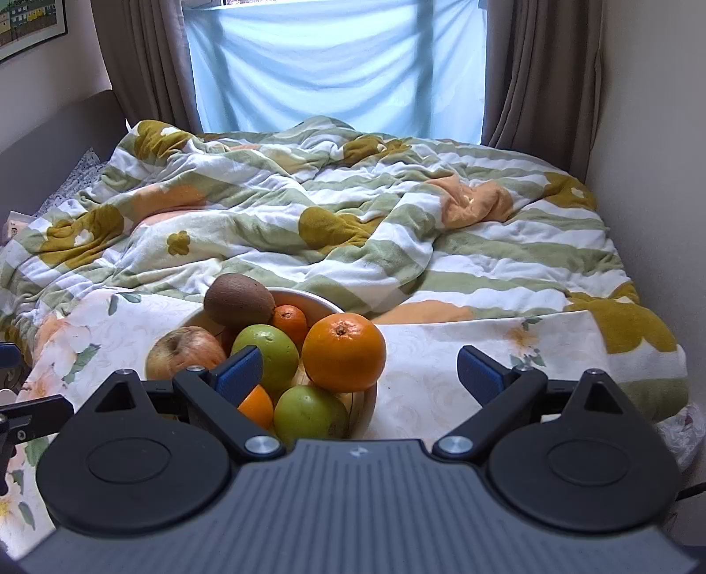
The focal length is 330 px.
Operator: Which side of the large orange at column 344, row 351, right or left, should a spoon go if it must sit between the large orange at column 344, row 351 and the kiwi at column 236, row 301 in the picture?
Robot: left
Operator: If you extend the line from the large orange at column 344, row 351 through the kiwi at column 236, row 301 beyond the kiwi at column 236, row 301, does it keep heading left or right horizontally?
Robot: left
